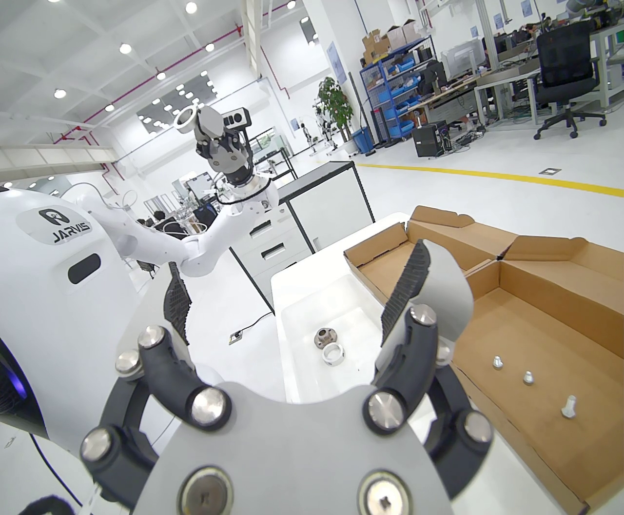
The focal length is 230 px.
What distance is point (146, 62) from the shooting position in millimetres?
5128

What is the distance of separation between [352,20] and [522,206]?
4.743 m

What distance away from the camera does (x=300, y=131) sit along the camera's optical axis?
6527 mm

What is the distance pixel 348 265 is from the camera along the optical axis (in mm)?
781

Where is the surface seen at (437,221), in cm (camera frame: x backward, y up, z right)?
(-75.8, 9.3, 44.8)

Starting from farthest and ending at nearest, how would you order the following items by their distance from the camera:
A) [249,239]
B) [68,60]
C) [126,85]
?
[126,85]
[68,60]
[249,239]

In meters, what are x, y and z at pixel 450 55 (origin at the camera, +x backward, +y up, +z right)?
(-3.255, 2.893, 2.245)

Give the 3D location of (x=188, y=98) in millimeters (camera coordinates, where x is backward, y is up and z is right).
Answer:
(-5989, 3924, -2931)

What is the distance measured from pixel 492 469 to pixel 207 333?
2.419 meters

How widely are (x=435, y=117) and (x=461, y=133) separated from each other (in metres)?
0.516

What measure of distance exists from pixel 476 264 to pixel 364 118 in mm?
5280

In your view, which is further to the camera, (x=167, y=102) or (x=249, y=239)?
(x=167, y=102)

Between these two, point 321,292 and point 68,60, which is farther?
point 68,60

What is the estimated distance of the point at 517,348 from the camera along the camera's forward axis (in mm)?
351

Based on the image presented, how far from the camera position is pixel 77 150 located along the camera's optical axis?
5.384 meters

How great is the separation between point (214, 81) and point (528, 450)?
7.761 metres

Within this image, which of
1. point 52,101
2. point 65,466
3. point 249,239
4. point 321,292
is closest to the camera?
point 321,292

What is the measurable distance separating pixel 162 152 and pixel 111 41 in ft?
8.289

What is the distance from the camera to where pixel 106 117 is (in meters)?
5.833

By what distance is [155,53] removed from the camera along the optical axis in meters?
5.040

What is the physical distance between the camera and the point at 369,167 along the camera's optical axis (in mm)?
4529

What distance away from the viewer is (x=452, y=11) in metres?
4.253
